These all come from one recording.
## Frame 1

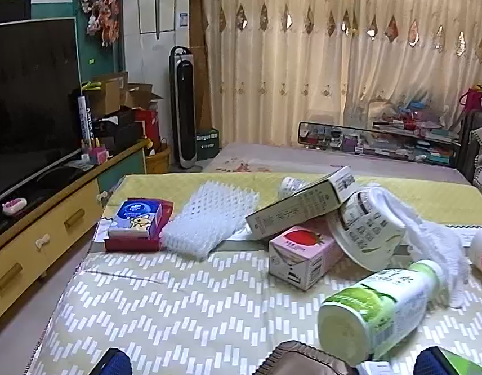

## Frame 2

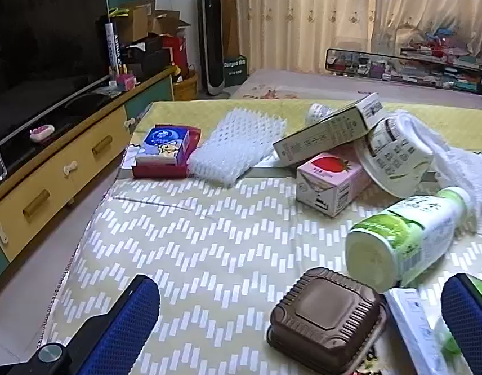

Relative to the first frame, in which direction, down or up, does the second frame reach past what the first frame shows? Down
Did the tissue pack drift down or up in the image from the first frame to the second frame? Up
